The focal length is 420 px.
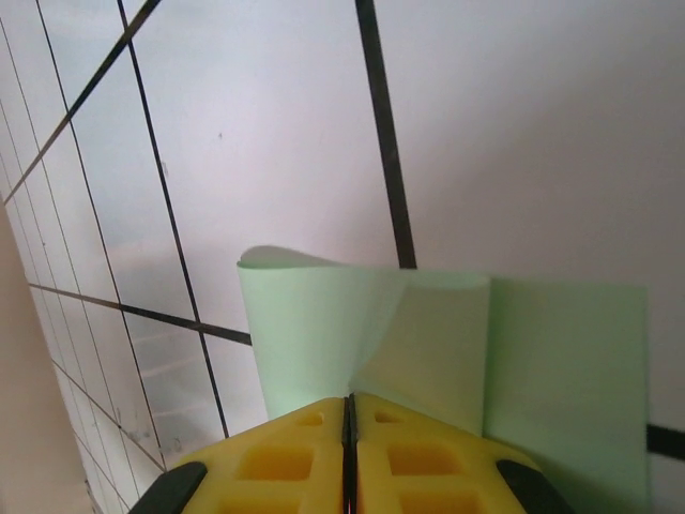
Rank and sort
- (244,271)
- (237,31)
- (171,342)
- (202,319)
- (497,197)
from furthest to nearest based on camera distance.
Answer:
(171,342) > (202,319) > (244,271) > (237,31) > (497,197)

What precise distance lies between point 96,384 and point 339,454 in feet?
1.139

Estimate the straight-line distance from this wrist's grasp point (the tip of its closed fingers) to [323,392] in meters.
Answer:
0.012

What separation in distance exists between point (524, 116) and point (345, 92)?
3.3cm

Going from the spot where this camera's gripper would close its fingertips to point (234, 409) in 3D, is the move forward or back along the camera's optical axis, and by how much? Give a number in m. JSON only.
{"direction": "forward", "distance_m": 0.054}

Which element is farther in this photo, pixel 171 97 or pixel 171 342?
pixel 171 342

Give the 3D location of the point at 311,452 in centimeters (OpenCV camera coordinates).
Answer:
(-0.5, 3.1, 6.8)

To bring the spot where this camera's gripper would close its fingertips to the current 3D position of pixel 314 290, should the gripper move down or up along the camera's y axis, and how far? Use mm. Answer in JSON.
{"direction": "up", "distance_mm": 28}

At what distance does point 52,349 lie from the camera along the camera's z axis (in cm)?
50.7

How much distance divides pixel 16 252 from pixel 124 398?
38.8 cm

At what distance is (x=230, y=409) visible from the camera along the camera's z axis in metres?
0.150

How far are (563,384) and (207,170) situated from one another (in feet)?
0.333

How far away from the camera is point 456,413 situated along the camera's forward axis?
7.6 cm

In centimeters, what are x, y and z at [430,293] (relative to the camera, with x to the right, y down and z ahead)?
(1.6, 0.6, 7.4)

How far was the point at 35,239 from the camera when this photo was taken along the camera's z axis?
1.286ft

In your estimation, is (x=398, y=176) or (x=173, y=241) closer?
(x=398, y=176)

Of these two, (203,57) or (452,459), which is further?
(203,57)

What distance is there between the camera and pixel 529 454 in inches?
2.63

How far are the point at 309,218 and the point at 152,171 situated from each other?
3.39 inches

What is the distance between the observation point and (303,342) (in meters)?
0.105

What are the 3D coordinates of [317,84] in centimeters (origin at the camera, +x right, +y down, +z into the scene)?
(-0.5, -3.4, 8.0)

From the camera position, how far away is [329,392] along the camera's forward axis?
10.2 centimetres

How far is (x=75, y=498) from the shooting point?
1.928ft

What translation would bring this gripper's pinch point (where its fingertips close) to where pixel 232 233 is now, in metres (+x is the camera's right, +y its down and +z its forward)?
(-0.032, -0.042, 0.025)

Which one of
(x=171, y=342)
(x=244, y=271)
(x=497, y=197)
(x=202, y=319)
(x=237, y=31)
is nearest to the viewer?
(x=497, y=197)

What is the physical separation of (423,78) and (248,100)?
48mm

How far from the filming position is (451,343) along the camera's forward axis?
7.3 centimetres
